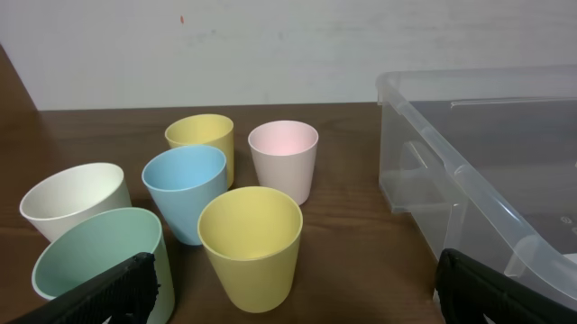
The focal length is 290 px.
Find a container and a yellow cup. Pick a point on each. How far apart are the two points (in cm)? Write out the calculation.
Container: at (469, 181), depth ≈ 17.5 cm
Yellow cup: at (250, 243), depth ≈ 26.3 cm
Gap across the image ≈ 15.6 cm
Depth gap = 26.3 - 17.5 = 8.8 cm
Distance = √(gap across the image² + depth gap²) = √(15.6² + 8.8²) = 17.9 cm
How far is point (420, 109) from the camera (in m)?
0.342
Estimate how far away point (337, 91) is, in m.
0.579
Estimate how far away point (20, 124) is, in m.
0.545
